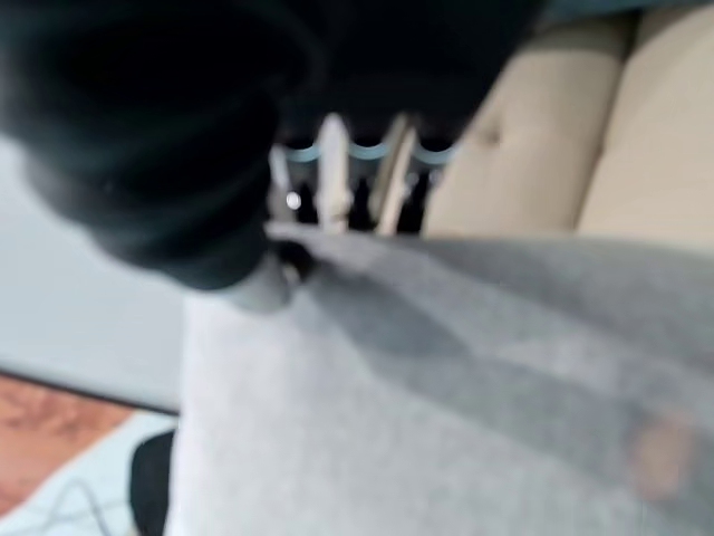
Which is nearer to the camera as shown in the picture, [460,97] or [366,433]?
[460,97]

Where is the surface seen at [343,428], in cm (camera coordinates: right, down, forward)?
(0.1, 4.2, 10.3)

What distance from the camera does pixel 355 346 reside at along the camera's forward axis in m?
0.109

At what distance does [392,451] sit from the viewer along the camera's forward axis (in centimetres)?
10.0

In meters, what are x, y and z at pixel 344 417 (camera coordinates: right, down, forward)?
(0.001, 0.039, 0.104)

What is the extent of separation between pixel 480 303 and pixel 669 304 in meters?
0.054

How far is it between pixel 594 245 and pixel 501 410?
60mm

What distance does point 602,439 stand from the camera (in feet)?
0.316

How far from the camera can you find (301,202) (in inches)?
5.07

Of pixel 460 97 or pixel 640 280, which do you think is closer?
pixel 460 97

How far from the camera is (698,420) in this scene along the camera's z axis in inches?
3.71

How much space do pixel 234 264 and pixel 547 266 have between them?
0.094 m

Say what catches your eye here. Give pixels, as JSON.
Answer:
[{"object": "cloth", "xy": [446, 391]}]

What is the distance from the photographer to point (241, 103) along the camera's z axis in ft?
0.161

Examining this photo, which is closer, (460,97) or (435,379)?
(460,97)

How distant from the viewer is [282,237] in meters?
0.117

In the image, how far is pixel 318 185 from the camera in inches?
4.94

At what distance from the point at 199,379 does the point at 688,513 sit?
0.141m
